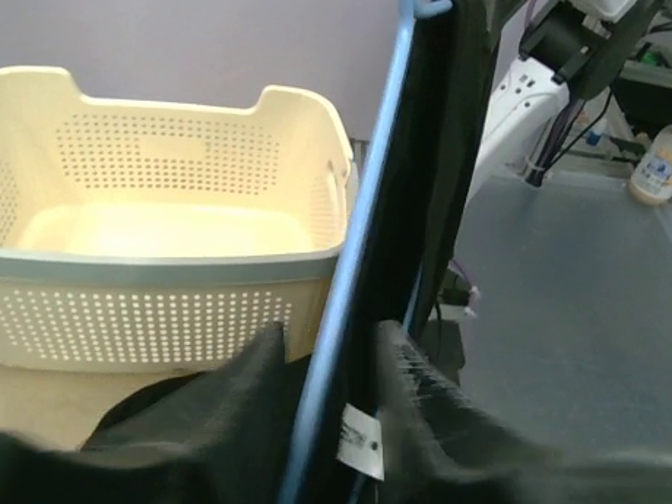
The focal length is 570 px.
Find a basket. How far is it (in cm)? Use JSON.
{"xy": [102, 234], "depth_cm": 69.1}
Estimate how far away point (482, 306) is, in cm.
73.0
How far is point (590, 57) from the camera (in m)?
0.564
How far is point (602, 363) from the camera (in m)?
0.701
